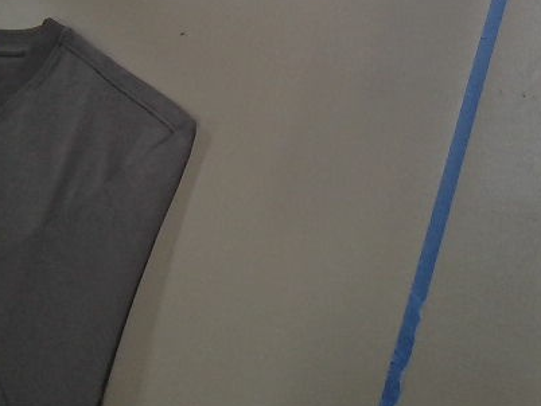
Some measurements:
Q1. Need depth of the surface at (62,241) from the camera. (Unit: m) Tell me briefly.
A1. In this image, the depth of the surface at (62,241) is roughly 0.435 m.

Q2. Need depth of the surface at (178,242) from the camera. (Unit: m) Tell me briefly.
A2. In this image, the depth of the surface at (178,242) is roughly 0.414 m.

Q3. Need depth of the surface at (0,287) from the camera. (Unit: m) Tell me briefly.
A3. In this image, the depth of the surface at (0,287) is roughly 0.436 m.

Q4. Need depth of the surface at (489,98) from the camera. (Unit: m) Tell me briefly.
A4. In this image, the depth of the surface at (489,98) is roughly 0.388 m.

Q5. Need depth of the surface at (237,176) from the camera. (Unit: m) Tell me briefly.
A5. In this image, the depth of the surface at (237,176) is roughly 0.418 m.

